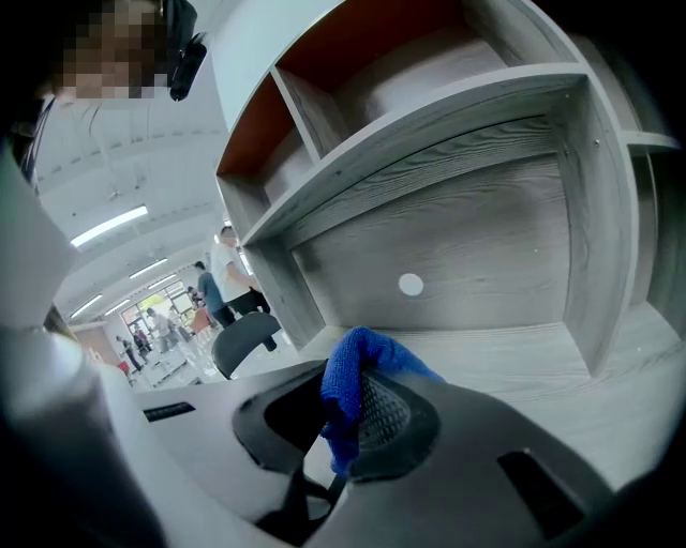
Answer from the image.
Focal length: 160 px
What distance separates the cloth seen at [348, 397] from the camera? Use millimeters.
Approximately 73 mm.
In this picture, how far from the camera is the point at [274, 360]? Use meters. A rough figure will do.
It's roughly 0.44 m from the lens.
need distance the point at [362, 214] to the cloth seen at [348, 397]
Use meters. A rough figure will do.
~0.30 m
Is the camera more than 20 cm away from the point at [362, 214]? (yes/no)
yes
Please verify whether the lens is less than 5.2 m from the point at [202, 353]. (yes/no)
yes
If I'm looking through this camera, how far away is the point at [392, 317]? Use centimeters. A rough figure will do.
Roughly 37 cm.
